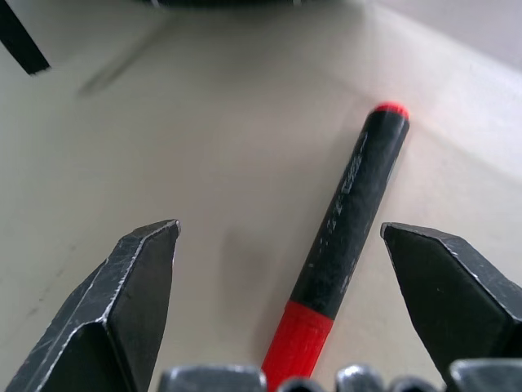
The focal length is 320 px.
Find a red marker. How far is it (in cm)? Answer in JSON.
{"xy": [347, 220], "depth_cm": 12.1}
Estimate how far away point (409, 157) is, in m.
0.142
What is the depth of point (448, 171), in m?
0.140
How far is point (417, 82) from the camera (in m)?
0.153
